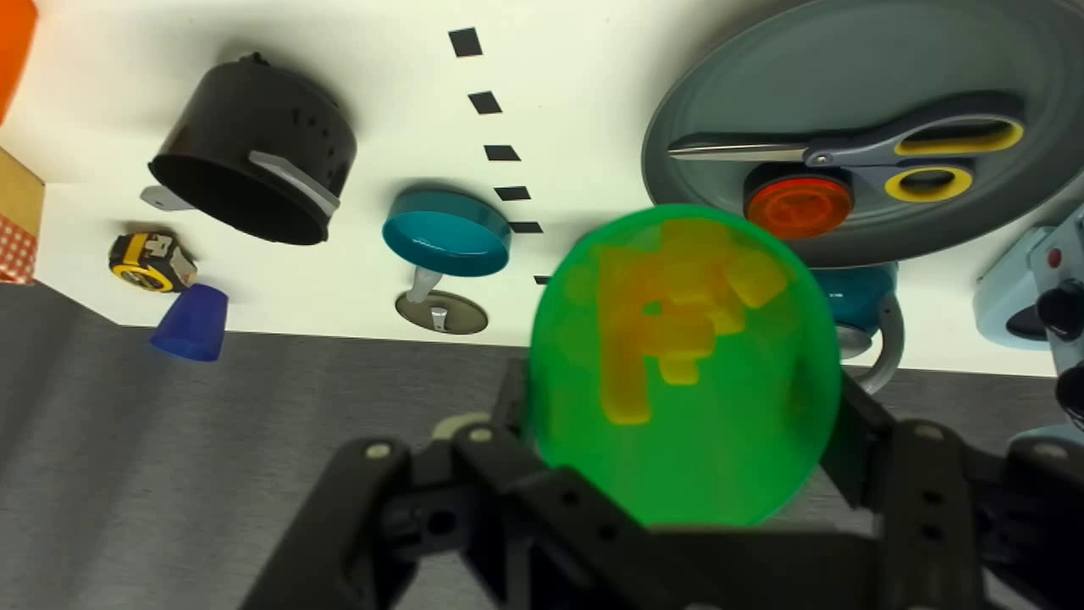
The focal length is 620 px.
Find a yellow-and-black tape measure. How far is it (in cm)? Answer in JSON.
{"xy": [152, 262], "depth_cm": 60.4}
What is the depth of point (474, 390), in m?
1.126
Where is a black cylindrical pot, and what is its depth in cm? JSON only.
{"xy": [264, 127], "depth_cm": 38.1}
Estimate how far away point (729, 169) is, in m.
0.430
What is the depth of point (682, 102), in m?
0.380
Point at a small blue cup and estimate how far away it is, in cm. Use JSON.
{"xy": [194, 324], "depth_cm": 70.1}
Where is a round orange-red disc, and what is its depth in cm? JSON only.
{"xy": [800, 207], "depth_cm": 43.1}
